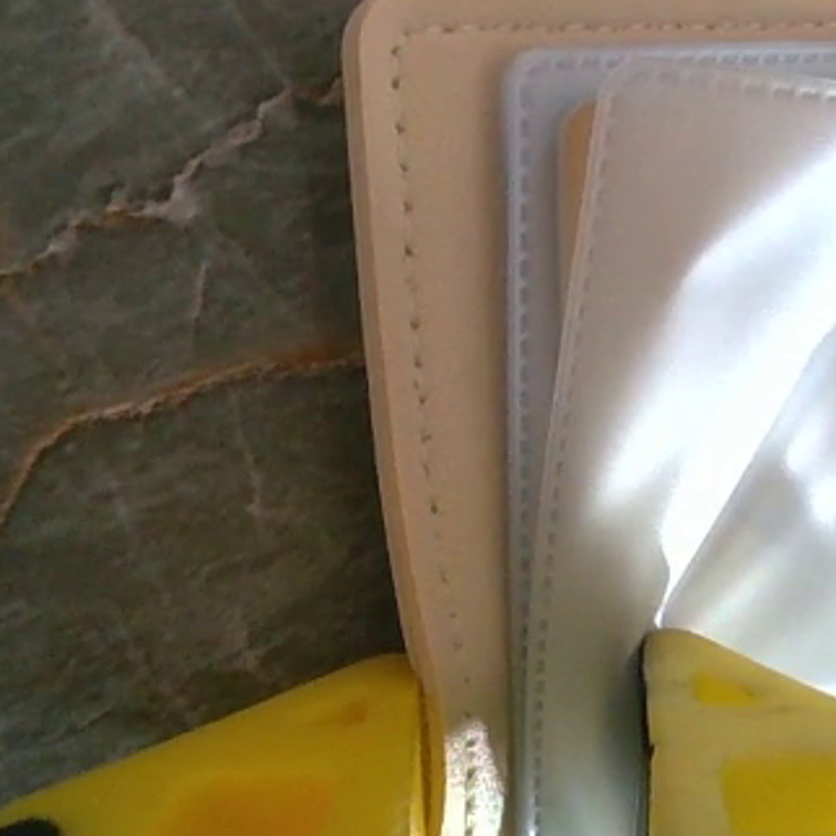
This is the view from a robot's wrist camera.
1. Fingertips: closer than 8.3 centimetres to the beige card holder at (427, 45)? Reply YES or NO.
YES
